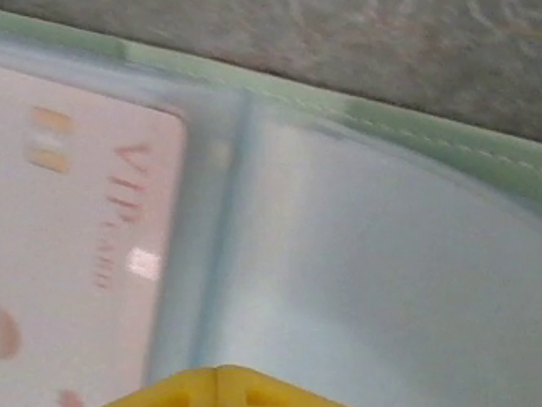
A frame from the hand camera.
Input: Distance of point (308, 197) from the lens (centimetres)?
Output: roughly 11.1 centimetres
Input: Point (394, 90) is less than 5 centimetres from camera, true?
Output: no
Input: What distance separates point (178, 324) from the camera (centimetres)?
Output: roughly 12.5 centimetres
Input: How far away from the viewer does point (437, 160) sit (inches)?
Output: roughly 4.2 inches
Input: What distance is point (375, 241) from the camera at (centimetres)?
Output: roughly 11.0 centimetres
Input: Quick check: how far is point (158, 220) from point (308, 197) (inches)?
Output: roughly 1.1 inches
